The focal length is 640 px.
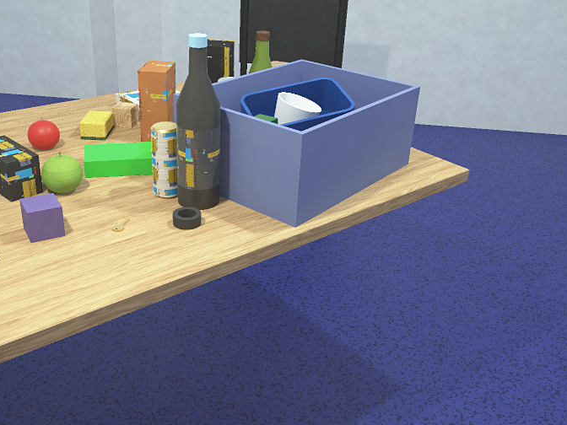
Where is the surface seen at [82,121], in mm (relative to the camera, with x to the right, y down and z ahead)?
(-448, -202, 1408)

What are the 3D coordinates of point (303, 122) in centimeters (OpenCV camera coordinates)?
(3.8, -17.2, 122.8)

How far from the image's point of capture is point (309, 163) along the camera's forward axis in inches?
42.19

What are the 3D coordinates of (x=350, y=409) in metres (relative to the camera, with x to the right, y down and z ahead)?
(0.173, 0.508, 1.662)

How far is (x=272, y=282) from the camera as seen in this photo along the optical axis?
2.17 meters

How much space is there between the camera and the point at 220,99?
4.205ft

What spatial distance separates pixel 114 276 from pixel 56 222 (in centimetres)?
15.9

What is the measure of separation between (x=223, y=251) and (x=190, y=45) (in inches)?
13.36

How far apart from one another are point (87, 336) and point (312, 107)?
102.6 cm

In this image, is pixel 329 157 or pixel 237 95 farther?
pixel 237 95

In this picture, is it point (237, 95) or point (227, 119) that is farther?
point (237, 95)

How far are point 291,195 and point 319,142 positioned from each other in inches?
3.91

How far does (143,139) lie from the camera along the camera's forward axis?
141.2 centimetres

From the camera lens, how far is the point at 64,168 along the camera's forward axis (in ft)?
3.73

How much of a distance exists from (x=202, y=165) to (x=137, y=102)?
0.54m

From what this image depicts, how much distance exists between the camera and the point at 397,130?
4.255 feet

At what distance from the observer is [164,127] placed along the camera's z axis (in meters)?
1.13

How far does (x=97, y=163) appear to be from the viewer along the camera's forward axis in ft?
4.03

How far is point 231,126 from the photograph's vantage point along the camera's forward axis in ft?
3.67

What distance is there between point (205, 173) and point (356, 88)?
17.91 inches
